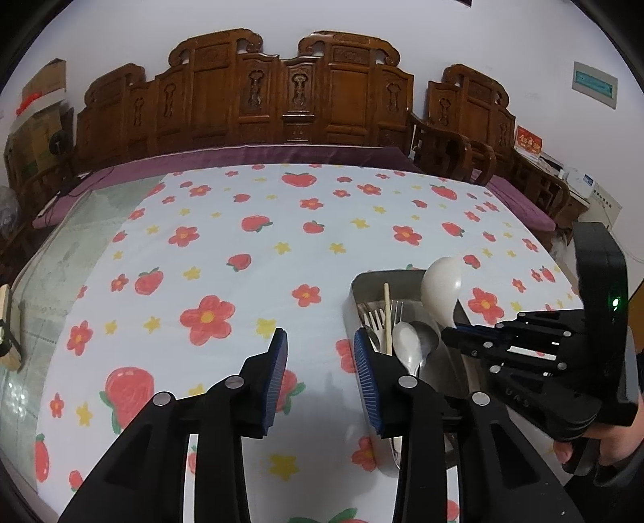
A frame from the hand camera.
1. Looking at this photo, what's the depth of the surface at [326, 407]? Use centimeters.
21.0 centimeters
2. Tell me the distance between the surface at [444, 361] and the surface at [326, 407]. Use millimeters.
145 millimeters
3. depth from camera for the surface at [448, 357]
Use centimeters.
25.0 centimeters
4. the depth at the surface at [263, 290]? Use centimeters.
30.6 centimeters
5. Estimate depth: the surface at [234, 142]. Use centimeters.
107.2 centimeters
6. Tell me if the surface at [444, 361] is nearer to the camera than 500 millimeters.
yes
